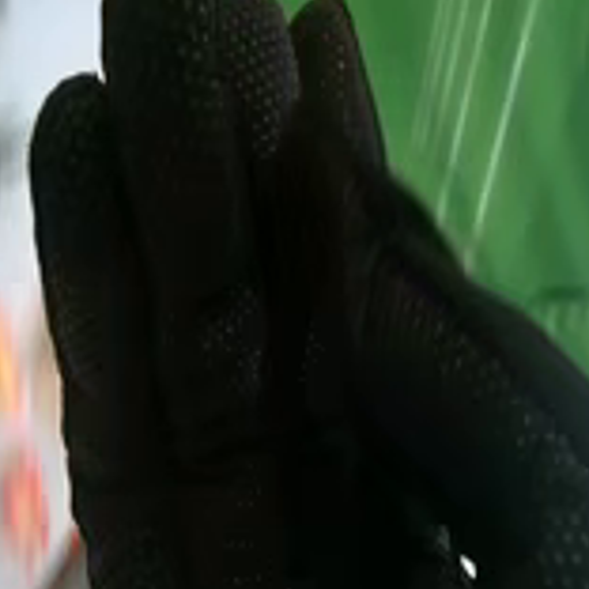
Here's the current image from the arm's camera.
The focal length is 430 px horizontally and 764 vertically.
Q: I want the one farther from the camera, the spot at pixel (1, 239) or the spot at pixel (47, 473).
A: the spot at pixel (47, 473)
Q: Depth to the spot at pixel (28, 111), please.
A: 26.7 cm
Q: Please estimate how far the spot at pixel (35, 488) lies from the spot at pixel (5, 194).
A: 14.0 cm
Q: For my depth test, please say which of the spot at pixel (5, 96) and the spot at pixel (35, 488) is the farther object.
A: the spot at pixel (35, 488)
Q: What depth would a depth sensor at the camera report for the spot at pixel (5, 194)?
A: 26.0 cm
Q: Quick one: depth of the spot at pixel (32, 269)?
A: 28.9 cm
